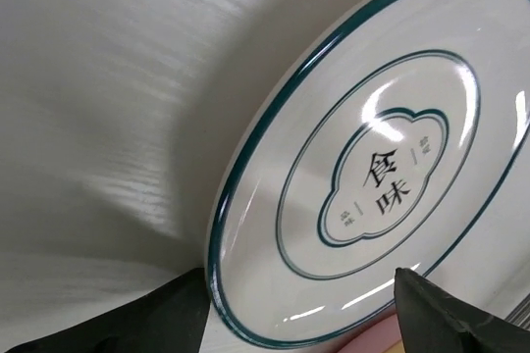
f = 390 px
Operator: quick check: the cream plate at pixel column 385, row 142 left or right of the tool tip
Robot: Right.
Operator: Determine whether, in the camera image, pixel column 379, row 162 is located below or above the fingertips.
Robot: Above.
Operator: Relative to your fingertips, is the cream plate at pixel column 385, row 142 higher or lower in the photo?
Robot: Higher.
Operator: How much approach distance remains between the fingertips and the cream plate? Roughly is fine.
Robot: 47 mm.
